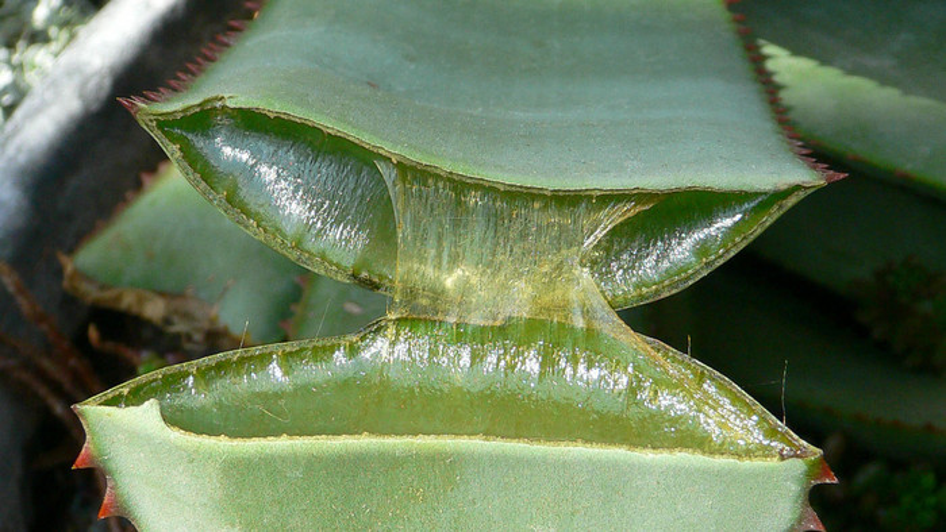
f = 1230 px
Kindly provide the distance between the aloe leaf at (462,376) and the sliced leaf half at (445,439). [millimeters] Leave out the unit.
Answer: 13
